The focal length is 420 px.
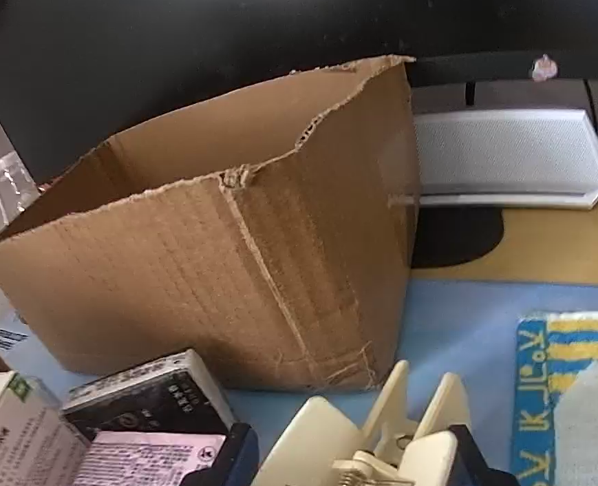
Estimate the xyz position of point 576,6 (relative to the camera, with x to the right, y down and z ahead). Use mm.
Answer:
(142, -140, 170)

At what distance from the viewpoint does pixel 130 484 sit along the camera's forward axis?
0.112 meters

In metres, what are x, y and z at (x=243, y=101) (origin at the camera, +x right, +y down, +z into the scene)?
(-0.037, -0.092, 0.262)

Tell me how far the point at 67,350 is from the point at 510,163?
290 millimetres

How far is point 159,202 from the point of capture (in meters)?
0.120

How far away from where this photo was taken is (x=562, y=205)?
9.30 inches

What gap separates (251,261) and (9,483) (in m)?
0.121

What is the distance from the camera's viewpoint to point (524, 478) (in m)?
0.109

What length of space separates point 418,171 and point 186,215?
0.164 metres

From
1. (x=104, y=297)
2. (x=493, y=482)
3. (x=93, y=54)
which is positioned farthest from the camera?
(x=93, y=54)

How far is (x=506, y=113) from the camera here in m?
0.228

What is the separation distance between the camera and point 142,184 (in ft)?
1.075

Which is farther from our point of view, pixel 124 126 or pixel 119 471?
pixel 124 126

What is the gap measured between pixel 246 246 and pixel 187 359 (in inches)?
2.09

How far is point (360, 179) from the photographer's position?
147mm

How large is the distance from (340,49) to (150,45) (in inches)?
5.14

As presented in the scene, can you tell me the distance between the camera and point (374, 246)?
0.157m

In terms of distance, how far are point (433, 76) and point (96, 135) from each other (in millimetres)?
262

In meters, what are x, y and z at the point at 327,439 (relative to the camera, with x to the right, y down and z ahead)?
(0.007, 0.051, 0.103)

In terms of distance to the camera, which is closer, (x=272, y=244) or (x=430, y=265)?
(x=272, y=244)

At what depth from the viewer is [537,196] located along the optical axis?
243 mm

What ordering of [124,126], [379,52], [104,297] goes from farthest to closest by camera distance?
[124,126] > [379,52] > [104,297]
